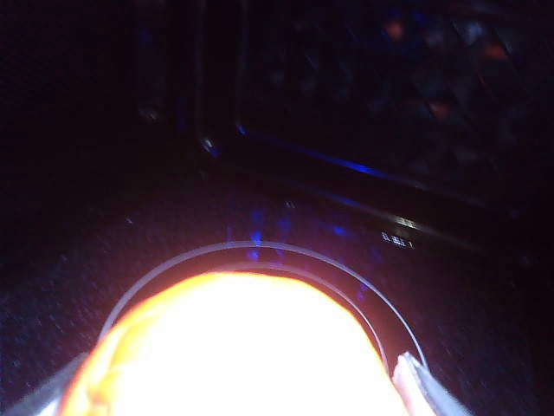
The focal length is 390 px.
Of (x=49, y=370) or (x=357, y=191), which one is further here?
(x=357, y=191)

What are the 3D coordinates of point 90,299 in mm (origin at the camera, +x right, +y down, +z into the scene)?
(-100, 48, 207)

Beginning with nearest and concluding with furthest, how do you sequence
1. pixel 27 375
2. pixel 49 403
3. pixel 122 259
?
pixel 49 403 → pixel 27 375 → pixel 122 259

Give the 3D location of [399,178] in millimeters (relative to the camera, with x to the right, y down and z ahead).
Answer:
(98, -24, 328)

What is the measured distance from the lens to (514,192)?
0.978 ft

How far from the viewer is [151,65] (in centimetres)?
28.3

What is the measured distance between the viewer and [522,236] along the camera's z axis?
29.5 centimetres

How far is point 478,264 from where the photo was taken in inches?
11.12

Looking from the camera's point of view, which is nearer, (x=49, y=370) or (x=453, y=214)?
(x=49, y=370)

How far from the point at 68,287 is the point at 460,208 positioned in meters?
0.28

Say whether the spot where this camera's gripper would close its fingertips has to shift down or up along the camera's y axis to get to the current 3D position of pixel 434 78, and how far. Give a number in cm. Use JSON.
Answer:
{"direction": "up", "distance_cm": 12.8}

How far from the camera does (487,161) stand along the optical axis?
29.5cm

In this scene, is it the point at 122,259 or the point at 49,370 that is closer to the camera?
the point at 49,370

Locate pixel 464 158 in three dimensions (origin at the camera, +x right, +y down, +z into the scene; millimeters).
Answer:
(138, -37, 300)

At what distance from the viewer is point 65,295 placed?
0.21 m

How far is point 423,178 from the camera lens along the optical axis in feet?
1.05

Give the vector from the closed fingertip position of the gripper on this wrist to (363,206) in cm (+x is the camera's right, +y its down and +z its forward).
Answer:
(7.4, -3.7, 21.8)

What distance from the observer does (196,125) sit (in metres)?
0.34

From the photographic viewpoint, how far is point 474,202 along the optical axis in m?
0.31

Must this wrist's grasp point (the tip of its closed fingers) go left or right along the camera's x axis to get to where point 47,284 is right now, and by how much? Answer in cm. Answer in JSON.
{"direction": "left", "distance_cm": 11.5}

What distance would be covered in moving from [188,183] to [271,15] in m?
0.15

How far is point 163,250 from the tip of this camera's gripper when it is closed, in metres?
0.17

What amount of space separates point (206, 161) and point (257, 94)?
0.242 feet

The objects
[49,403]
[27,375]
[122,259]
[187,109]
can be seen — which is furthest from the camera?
[187,109]

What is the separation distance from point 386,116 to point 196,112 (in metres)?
0.15

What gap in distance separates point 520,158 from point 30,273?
32.4 cm

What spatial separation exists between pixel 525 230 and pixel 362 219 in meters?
0.12
